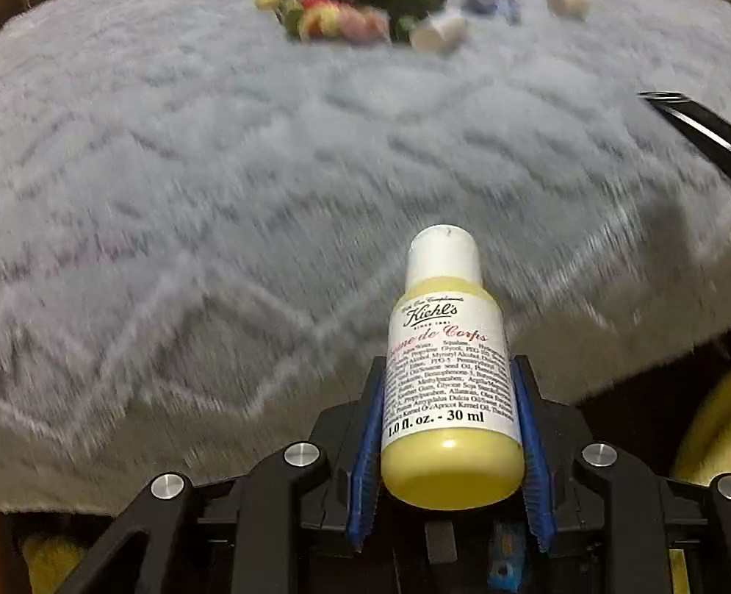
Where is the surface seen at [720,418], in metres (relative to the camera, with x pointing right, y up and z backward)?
(0.453, -0.177, -0.446)

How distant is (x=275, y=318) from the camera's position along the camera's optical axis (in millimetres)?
174

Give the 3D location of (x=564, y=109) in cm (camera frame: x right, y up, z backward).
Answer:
(9.8, 9.5, -19.8)

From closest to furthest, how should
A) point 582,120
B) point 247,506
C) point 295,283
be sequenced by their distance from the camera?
point 247,506 < point 295,283 < point 582,120

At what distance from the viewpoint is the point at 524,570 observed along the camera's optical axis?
1.467 feet

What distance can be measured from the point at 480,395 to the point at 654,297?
17.8cm

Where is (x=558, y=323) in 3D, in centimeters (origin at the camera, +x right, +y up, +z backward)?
(9.0, -1.3, -20.0)

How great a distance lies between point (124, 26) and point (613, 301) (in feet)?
1.54

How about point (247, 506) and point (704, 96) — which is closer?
point (247, 506)

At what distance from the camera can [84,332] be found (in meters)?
0.16

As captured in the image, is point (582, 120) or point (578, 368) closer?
point (582, 120)

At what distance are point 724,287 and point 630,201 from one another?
113 mm

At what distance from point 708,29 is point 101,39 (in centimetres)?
68.9

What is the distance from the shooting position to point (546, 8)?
1.040 feet

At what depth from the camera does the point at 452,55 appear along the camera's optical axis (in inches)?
9.21

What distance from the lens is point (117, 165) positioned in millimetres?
186

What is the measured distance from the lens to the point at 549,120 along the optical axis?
0.634 feet

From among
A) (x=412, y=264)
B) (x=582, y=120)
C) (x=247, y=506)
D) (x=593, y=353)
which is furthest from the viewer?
(x=593, y=353)

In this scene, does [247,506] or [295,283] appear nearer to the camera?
[247,506]

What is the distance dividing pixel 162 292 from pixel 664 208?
0.765ft

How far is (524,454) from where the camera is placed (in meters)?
0.08

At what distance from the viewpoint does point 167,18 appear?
336 mm

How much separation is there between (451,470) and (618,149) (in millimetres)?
185
